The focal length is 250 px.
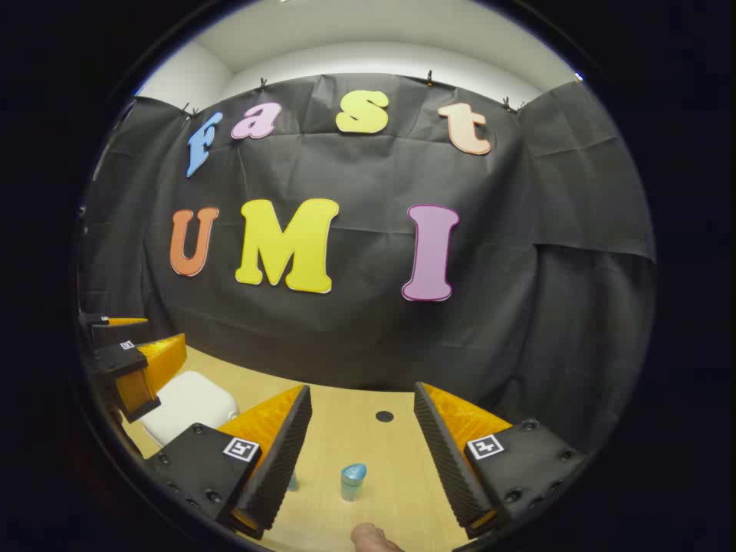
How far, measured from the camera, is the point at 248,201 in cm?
60.4

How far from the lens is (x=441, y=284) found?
0.60 meters

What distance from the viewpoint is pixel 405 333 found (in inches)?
24.78

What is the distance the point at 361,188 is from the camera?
60.3 centimetres

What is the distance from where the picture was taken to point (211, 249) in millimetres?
625

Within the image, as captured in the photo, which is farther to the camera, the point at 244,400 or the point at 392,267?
the point at 392,267

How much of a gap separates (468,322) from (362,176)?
508 mm

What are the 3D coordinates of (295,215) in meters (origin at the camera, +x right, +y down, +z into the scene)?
(-0.179, -0.175, 0.602)

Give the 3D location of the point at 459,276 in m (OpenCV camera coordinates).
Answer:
(0.232, -0.003, 0.612)

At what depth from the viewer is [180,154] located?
0.61 meters

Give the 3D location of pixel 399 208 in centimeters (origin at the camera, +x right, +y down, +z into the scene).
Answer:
(7.7, -19.1, 60.0)

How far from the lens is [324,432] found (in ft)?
1.40

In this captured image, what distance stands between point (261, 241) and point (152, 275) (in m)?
0.44

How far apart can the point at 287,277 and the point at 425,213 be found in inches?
15.18

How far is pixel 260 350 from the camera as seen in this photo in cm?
64.2

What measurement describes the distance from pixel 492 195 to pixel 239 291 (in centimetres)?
74.6

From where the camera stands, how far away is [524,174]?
1.931 ft

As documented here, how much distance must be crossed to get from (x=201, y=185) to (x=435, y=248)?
0.71 meters

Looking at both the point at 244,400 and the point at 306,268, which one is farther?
the point at 306,268

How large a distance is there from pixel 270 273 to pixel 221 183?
0.35 m

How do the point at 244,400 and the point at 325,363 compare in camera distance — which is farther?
the point at 325,363
